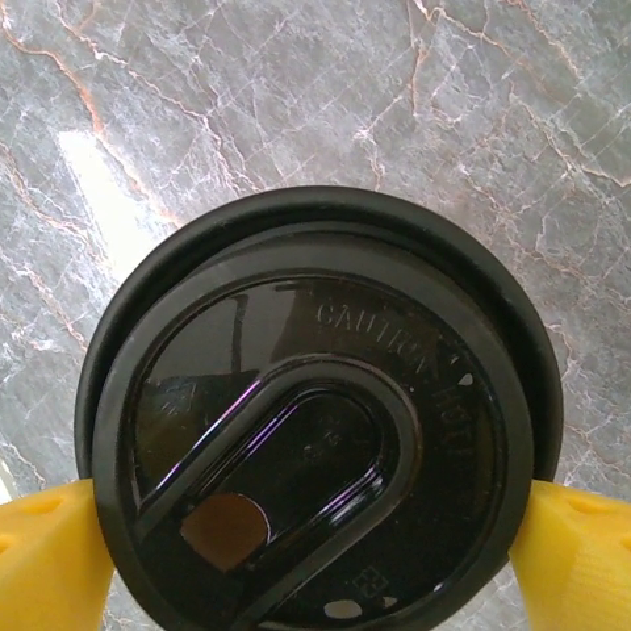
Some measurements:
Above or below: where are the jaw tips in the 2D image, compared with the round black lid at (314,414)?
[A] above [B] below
[B] below
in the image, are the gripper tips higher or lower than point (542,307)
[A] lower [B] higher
[A] lower
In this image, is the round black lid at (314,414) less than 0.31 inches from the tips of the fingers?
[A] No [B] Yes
[A] No
